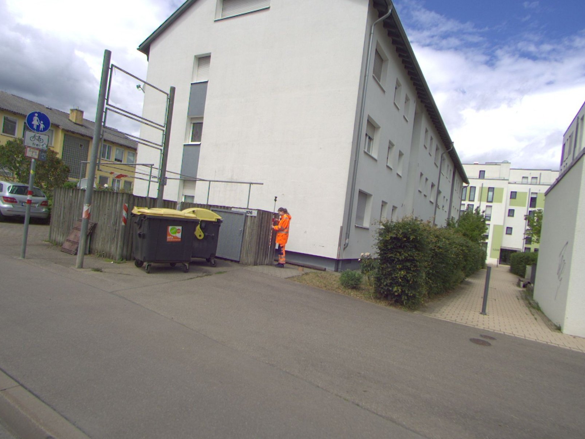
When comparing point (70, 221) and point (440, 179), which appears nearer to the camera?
point (70, 221)

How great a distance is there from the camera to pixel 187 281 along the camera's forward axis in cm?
751

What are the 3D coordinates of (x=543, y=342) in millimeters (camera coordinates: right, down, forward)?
(4536, 2137, 6542)

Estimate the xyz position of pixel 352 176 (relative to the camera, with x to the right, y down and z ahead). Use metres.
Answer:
(2.09, -1.44, 12.71)

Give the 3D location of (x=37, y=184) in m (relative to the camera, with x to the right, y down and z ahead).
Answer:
(-12.55, -1.67, 17.61)

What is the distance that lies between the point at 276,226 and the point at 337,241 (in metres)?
2.47

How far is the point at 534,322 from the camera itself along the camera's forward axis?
8.51 metres

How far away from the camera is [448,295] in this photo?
1163 centimetres

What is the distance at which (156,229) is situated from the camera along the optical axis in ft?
24.7

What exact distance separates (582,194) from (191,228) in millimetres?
8326

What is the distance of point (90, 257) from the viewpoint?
8.84 m

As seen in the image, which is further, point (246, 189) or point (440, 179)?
point (440, 179)

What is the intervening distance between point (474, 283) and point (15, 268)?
692 inches

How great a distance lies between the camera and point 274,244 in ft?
36.8

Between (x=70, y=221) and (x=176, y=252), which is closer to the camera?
(x=176, y=252)

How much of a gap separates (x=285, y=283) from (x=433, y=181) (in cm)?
2072

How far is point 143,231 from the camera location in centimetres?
767

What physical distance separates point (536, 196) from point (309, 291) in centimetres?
6378

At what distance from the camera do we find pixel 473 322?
24.3ft

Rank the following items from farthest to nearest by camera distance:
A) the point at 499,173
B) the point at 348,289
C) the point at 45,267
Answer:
the point at 499,173 > the point at 348,289 > the point at 45,267

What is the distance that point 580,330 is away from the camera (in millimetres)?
7371

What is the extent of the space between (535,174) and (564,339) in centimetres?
6546

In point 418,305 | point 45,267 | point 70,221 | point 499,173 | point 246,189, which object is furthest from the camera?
point 499,173
